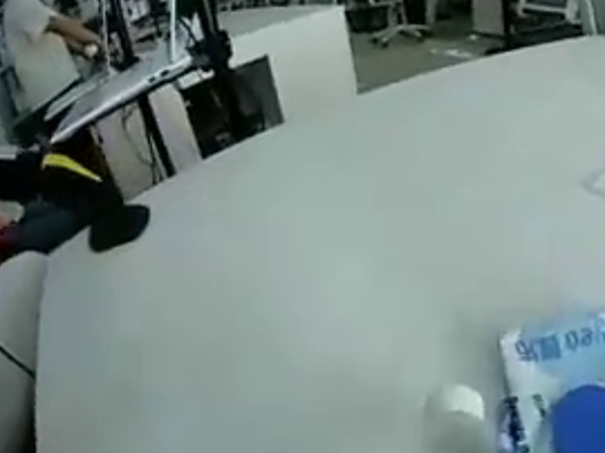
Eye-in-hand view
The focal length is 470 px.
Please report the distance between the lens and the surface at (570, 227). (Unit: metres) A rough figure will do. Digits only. 0.37
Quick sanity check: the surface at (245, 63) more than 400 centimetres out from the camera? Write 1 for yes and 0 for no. 0
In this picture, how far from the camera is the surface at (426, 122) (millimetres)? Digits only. 626
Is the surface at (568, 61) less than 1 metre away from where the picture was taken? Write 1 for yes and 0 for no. 1
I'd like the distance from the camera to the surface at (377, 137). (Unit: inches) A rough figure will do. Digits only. 24
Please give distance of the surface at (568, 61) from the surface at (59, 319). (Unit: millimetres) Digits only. 905
